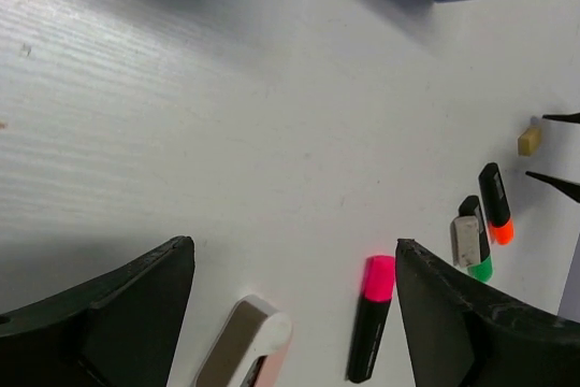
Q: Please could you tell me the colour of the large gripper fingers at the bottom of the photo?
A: Black
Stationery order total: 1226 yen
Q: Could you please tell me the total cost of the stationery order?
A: 1226 yen
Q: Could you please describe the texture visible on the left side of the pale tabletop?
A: It has fine, streaky lines like wood grain.
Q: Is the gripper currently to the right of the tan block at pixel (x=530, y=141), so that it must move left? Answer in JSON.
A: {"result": false}
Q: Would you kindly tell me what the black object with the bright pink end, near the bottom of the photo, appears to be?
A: It appears to be a highlighter pen.
